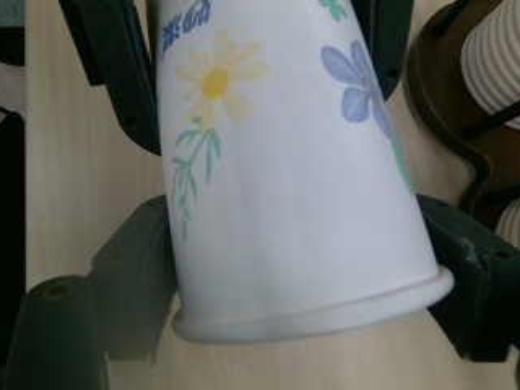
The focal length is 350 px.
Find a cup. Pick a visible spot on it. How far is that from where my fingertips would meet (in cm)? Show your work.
Where the fingertips would meet: pixel (287, 215), depth ≈ 11.2 cm
Cup: pixel (304, 254), depth ≈ 5.0 cm
Forward = object depth - fingertip depth = 5.0 - 11.2 = -6.2 cm
Right of the fingertips ≈ -0.2 cm
Down from the fingertips ≈ 0.2 cm
Total distance = √(forward² + right² + down²) = √((-6.2)² + (-0.2)² + 0.2²) = 6.2 cm
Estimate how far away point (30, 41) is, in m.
0.182
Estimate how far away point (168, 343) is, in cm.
16.1
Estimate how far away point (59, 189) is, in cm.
16.7
